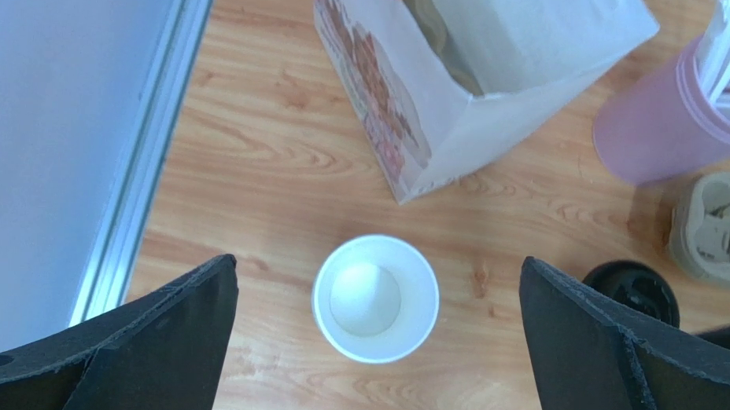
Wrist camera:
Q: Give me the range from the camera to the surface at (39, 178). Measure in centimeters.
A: Roughly 41.0 centimeters from the viewpoint.
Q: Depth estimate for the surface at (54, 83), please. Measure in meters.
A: It's about 0.401 meters away.
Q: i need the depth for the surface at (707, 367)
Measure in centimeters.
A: It's roughly 7.1 centimeters from the lens.
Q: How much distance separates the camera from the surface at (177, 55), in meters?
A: 0.541 meters or so.
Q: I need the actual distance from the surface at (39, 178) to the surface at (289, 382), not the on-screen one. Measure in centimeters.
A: That's roughly 27.0 centimeters.
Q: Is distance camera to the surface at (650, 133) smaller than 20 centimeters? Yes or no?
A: No
